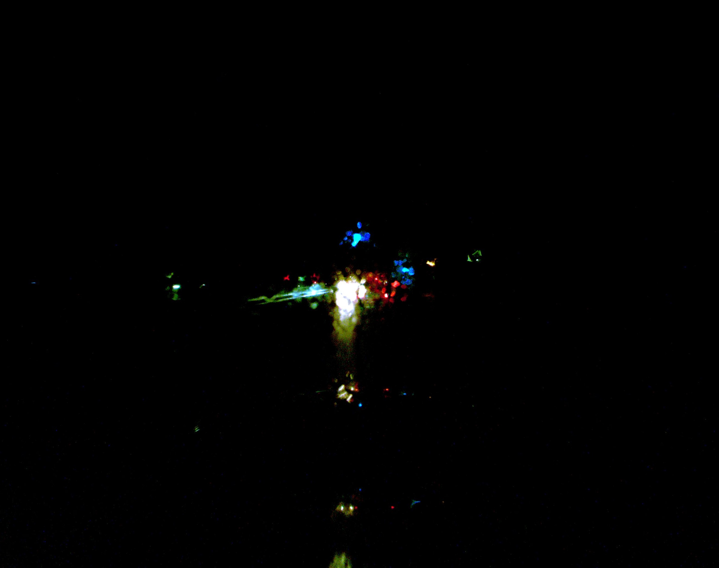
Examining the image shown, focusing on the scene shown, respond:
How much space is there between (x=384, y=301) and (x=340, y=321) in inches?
104

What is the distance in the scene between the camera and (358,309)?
12.6 m

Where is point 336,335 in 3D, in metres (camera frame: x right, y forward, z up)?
(-0.85, 7.99, -1.54)

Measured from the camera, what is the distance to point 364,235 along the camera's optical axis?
75.9 feet

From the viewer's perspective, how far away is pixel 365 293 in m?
12.6

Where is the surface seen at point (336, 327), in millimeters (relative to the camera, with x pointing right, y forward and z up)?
(-971, 9286, -1534)

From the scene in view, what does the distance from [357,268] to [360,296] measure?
1298 millimetres

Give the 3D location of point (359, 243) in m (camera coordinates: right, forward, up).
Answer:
(-0.44, 22.94, 3.28)

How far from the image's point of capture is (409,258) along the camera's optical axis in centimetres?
2300

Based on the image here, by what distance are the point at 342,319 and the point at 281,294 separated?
3725 centimetres

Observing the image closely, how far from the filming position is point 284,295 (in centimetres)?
4603

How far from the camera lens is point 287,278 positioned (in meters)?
46.2

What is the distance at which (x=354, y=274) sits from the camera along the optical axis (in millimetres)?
12576

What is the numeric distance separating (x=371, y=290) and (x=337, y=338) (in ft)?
17.4

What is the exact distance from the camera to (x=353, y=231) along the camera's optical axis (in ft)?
75.0

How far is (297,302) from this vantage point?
46499 millimetres
